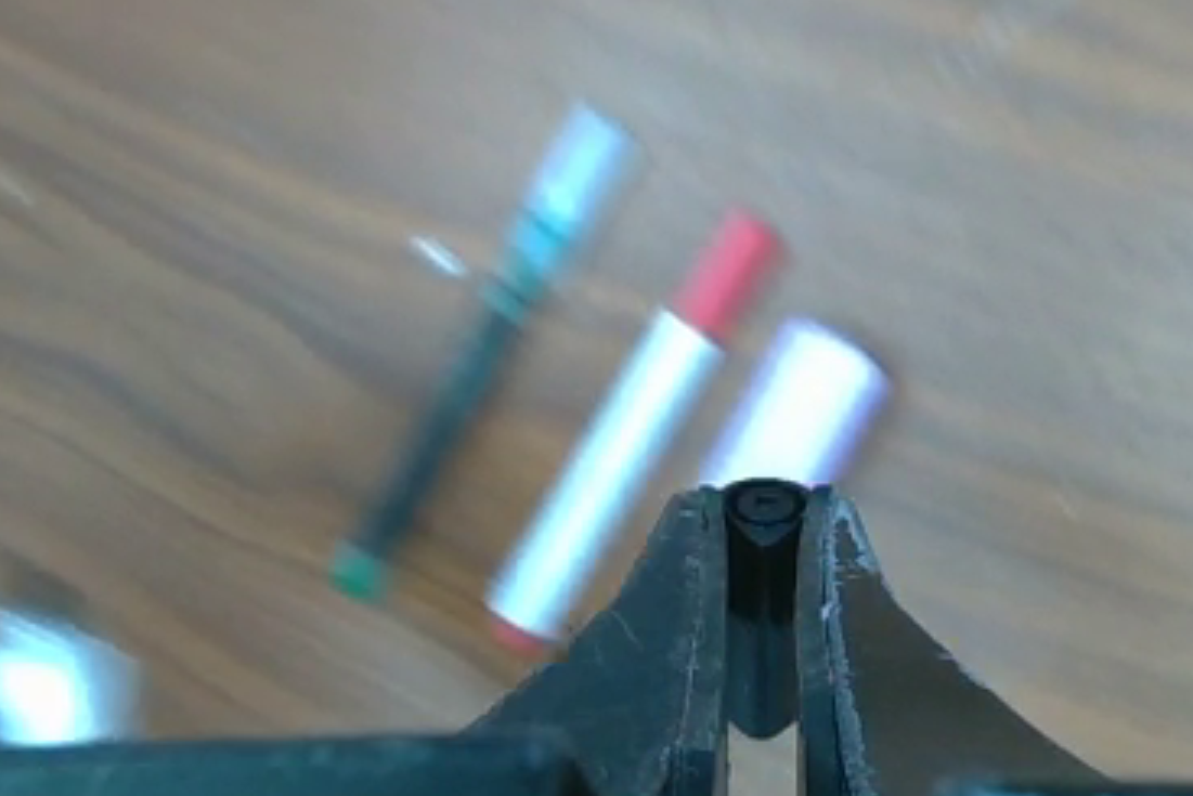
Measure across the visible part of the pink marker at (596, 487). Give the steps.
True size ≈ 12.2 cm
Edge pixels: (508, 638), (756, 218)
Apparent size = √((756 − 508)² + (638 − 218)²) = 488 px
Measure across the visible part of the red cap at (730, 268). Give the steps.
True size ≈ 3.0 cm
Edge pixels: (693, 324), (762, 222)
Apparent size = √((762 − 693)² + (324 − 222)²) = 123 px
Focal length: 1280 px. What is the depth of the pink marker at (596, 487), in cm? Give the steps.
Distance = focal length × true size / apparent size = 1280 × 12.2 / 488 = 32.0 cm
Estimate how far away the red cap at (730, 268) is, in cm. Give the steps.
Distance = focal length × true size / apparent size = 1280 × 3.0 / 123 = 31.2 cm
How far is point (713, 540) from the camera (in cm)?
12.5
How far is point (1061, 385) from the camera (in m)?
0.30
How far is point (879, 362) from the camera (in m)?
0.31
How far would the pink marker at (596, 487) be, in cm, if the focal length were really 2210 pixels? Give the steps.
Distance = focal length × true size / apparent size = 2210 × 12.2 / 488 = 55.2 cm
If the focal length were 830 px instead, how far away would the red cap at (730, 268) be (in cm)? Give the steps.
Distance = focal length × true size / apparent size = 830 × 3.0 / 123 = 20.2 cm
